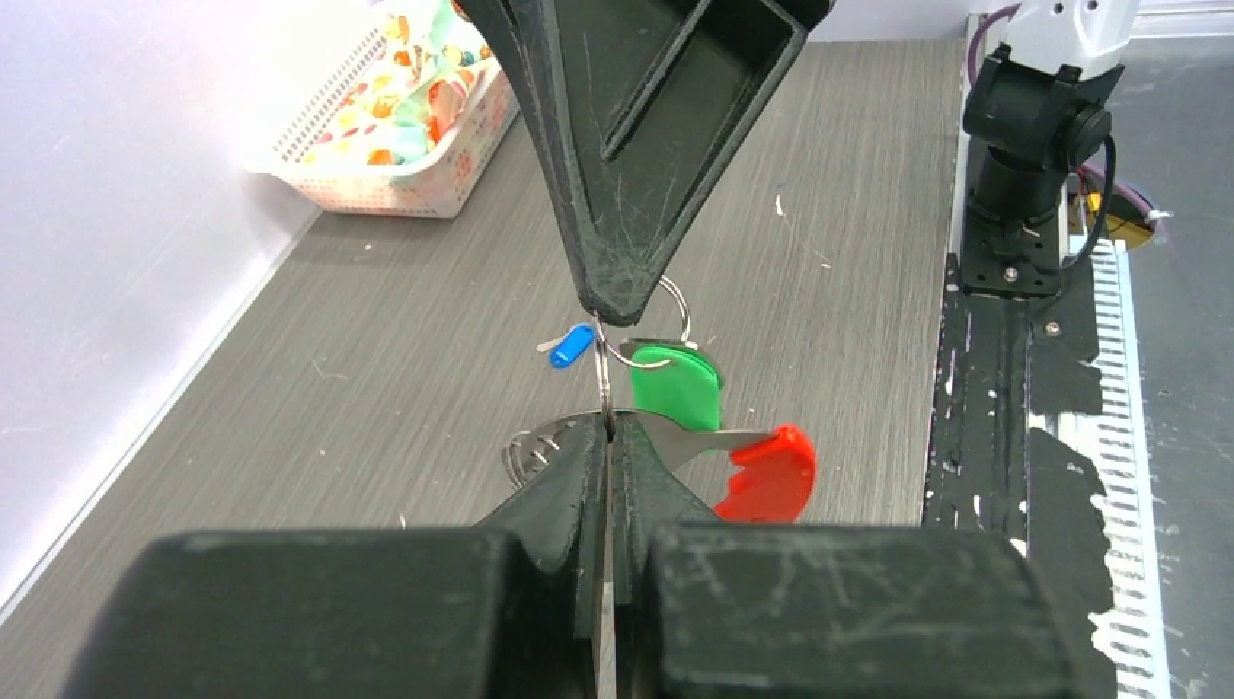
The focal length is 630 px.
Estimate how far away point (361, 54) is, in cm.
81.6
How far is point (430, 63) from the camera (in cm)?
66.3
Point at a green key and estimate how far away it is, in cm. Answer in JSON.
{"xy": [677, 388], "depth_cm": 15.3}
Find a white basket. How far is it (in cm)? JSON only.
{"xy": [381, 188], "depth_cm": 65.5}
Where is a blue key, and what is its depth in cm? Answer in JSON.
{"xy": [571, 347], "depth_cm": 56.3}
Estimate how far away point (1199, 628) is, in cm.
35.0
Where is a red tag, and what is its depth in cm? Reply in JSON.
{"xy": [766, 474], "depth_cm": 18.3}
